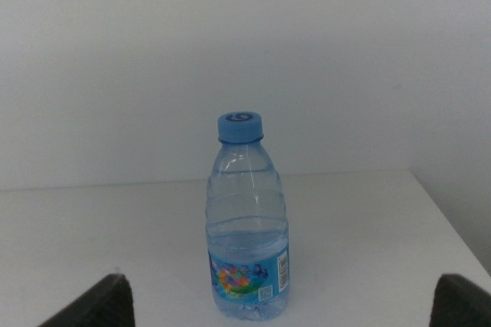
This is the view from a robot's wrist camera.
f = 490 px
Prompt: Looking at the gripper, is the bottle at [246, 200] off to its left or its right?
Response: left

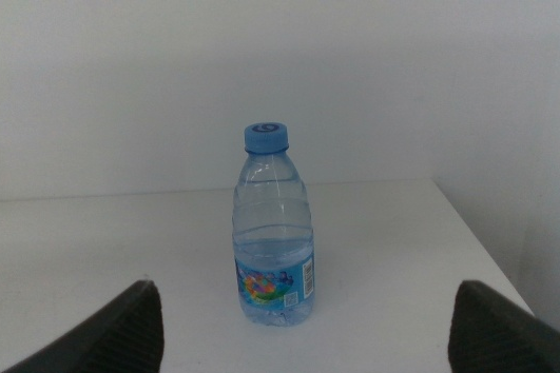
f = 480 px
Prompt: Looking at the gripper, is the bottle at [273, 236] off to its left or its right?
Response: left

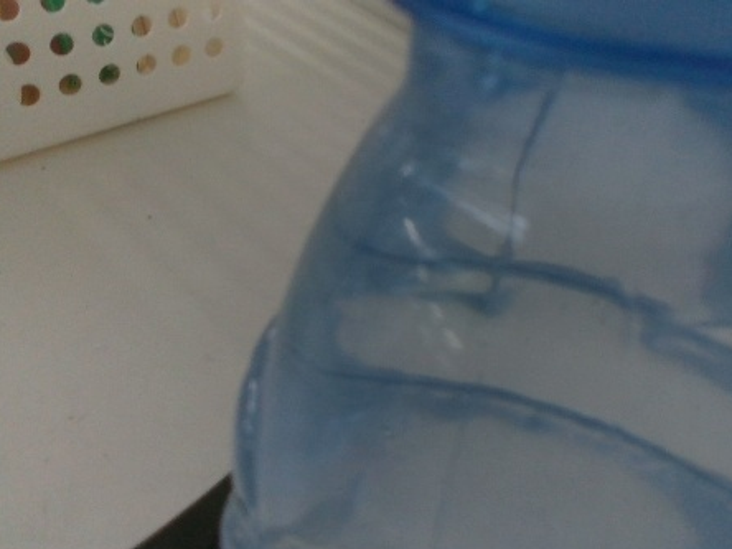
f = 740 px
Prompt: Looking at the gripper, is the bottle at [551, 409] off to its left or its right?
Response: right

